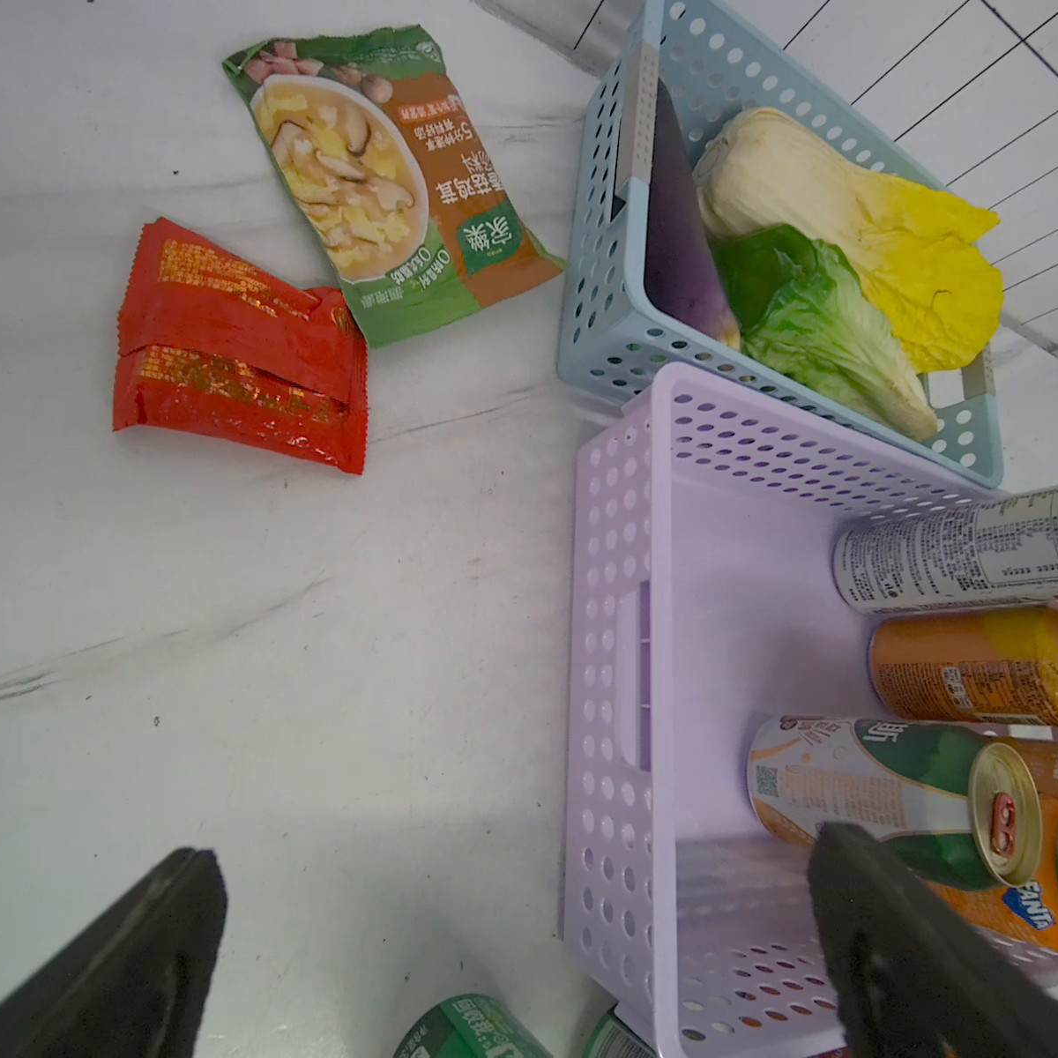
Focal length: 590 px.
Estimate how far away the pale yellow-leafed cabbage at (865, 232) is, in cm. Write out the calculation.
True span ≈ 20.4 cm
Opposite edges: (718, 135), (998, 320)
Span in the image = √((998 − 718)² + (320 − 135)²) = 336 px
Depth = focal length × true span / span in the image = 590 × 20.4 / 336 = 35.8 cm
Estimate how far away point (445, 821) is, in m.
0.263
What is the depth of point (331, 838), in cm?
24.1
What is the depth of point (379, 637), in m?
0.264
